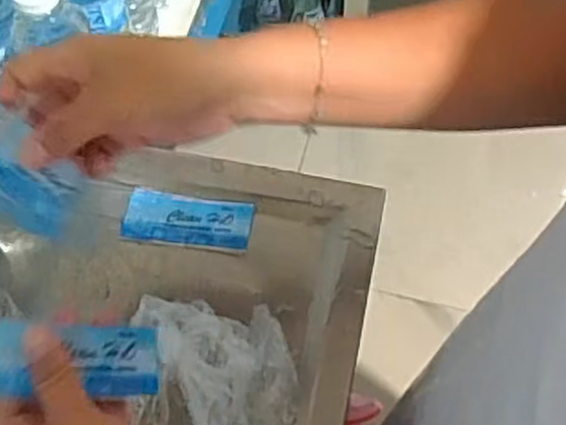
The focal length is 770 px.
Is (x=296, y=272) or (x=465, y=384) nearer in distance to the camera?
(x=465, y=384)

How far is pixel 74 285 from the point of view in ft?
1.807

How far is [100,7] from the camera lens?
0.571 m

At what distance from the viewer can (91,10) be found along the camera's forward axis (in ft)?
1.868

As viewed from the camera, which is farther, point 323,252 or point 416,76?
point 323,252

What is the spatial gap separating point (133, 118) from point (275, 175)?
0.224 meters

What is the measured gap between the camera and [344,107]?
1.342 ft

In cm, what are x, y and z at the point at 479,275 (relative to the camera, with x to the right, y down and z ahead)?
(36.0, 11.4, 143.2)

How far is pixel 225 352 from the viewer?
1.671 feet

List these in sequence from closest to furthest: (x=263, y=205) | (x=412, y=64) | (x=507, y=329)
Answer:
(x=507, y=329), (x=412, y=64), (x=263, y=205)

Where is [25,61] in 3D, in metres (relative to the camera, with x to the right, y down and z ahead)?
(-0.134, -0.079, 0.394)

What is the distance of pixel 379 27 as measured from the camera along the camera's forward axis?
15.92 inches

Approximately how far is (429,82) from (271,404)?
230 millimetres

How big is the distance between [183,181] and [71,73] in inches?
8.04

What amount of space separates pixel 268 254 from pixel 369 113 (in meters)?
0.180

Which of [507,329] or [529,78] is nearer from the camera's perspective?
[507,329]

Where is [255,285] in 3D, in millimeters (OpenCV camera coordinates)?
(-20, 52, 554)

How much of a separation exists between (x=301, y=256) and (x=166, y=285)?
99mm

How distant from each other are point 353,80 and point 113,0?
26.4 centimetres

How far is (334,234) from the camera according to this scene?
559 millimetres

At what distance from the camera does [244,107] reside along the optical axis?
15.62 inches

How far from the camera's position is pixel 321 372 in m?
0.527

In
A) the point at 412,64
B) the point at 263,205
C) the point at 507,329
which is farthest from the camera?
the point at 263,205
